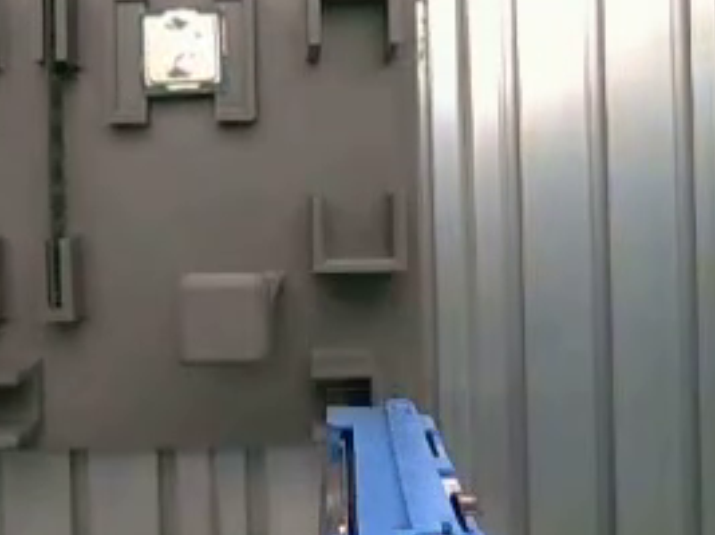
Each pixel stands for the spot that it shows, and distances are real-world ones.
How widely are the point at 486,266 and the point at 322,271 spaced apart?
0.086 m

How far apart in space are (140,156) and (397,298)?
0.130 m

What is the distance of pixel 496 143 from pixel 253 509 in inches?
7.85

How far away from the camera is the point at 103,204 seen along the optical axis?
0.467 metres

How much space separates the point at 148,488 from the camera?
0.482 metres

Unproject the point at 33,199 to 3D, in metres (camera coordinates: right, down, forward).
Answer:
(-0.143, -0.030, 0.465)

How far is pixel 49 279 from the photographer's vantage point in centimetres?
44.8

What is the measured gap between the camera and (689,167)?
0.482 metres

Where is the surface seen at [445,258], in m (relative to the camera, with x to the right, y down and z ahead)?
(0.040, -0.004, 0.480)

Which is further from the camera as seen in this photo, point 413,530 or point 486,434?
point 486,434

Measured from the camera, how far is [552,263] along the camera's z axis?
1.581 ft

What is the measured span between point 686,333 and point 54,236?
0.285 m

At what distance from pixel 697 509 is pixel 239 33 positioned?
0.298 meters

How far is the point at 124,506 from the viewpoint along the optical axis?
48.2cm

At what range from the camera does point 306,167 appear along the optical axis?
46.8cm

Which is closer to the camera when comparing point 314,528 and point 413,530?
point 413,530

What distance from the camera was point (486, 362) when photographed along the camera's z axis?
0.483 m

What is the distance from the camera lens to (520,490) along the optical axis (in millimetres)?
487

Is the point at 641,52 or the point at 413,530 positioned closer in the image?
the point at 413,530

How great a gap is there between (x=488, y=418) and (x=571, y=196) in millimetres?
108

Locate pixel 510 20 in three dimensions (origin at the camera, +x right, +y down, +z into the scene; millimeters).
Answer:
(69, -112, 477)
